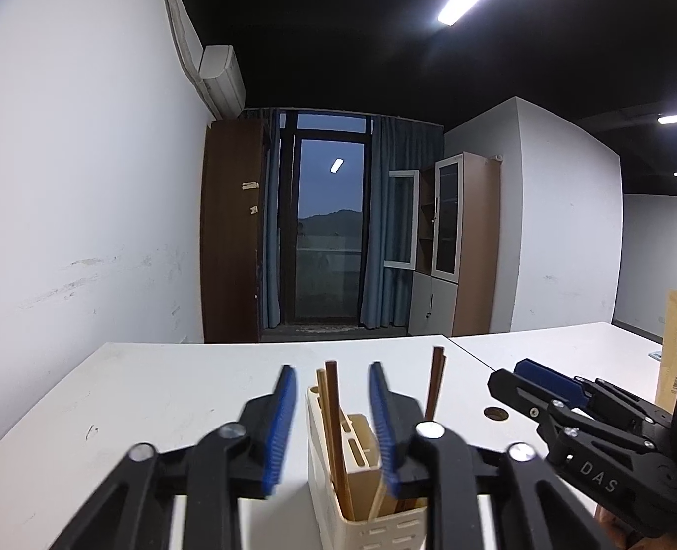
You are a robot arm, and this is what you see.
> Which of the white desk at <151, 405> and the surface at <509, 287> is at the front, depth-wise?
Of the white desk at <151, 405> and the surface at <509, 287>, nearest the camera position is the white desk at <151, 405>.
> How far away does the surface at <289, 92> sit from the point where this was shot? Roughly is fine.
The z-distance from the camera to the surface at <289, 92> is 2.8 m.
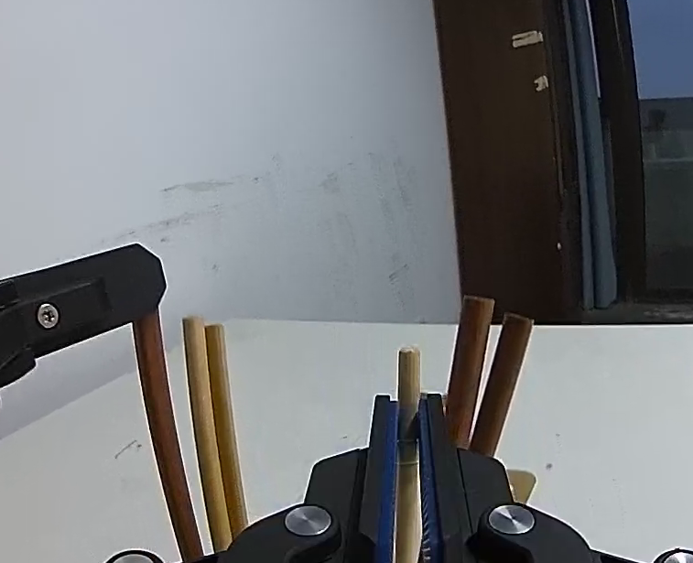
> Which of the surface at <434, 31> and the surface at <671, 108> is at the front, depth-wise?
Of the surface at <434, 31> and the surface at <671, 108>, nearest the camera position is the surface at <434, 31>.
> How far away does the surface at <676, 88> sit from the point where this was shot? Roughly is fine.
The z-distance from the camera to the surface at <676, 88> is 2.6 m.
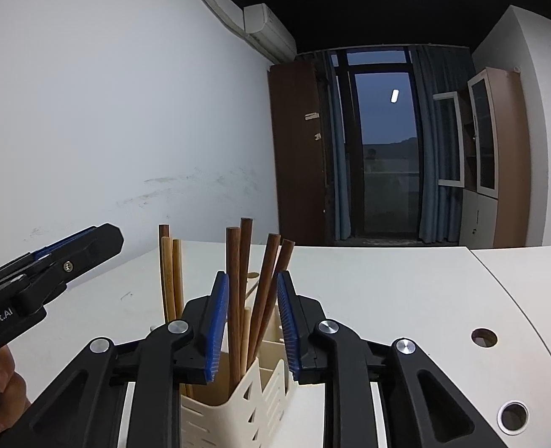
> Which of the cream slotted plastic utensil holder at <230, 426> and the surface at <366, 89> is at the front, depth-wise?
Of the cream slotted plastic utensil holder at <230, 426> and the surface at <366, 89>, nearest the camera position is the cream slotted plastic utensil holder at <230, 426>.
> How far away does the surface at <333, 116> sit from the point where this was shot? Roughly is fine.
The z-distance from the camera to the surface at <333, 116> is 2.9 m.
